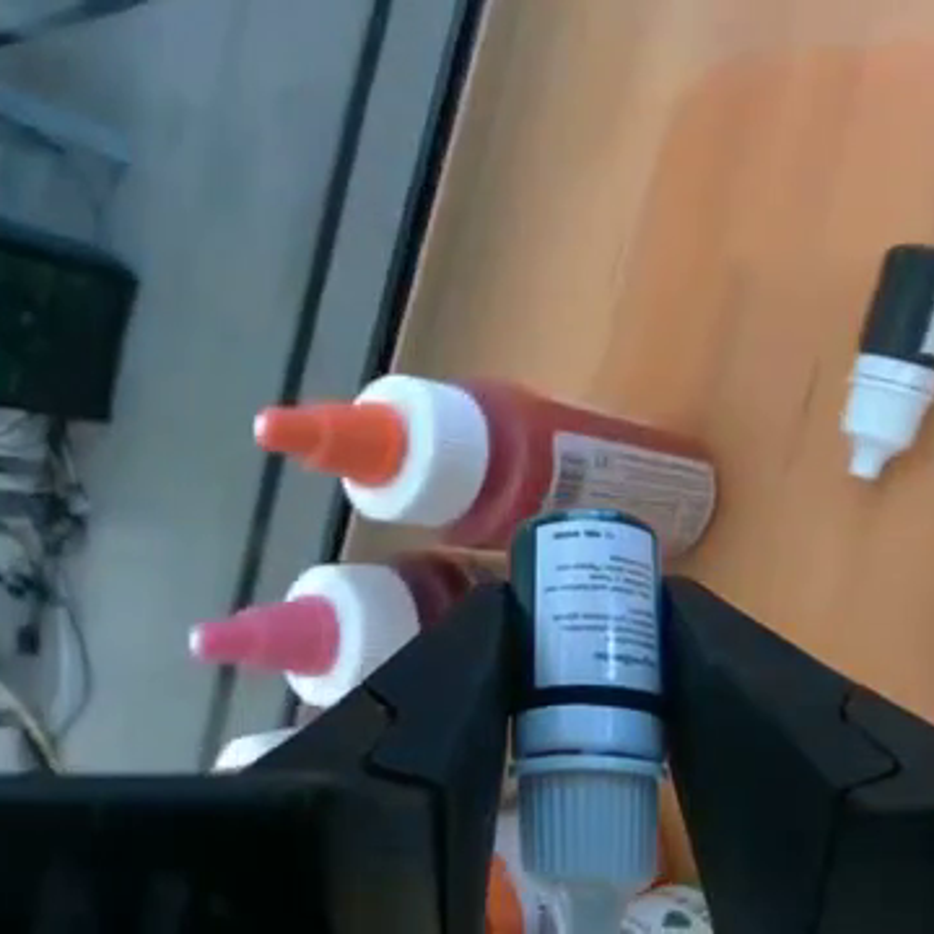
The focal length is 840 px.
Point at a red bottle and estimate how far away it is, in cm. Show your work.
Position in the image: (468, 455)
Edge pixels: (479, 547), (490, 381)
Size in the image = √((490 − 479)² + (547 − 381)²) = 166 px
True size ≈ 3.2 cm
Depth = focal length × true size / size in the image = 840 × 3.2 / 166 = 16.2 cm
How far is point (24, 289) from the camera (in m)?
2.190
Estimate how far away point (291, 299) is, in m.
1.855
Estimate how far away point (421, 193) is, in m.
0.279
